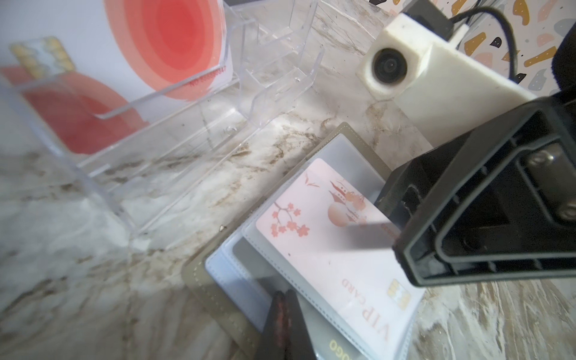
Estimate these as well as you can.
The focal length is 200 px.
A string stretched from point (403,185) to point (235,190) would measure 4 inches.
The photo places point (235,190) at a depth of 5 inches.
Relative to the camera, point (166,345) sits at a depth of 3 inches.
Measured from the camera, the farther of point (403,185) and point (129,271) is point (403,185).
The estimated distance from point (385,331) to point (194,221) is 4 inches.
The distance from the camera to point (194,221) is 4 inches.
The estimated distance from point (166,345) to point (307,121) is 6 inches.
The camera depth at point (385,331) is 3 inches.
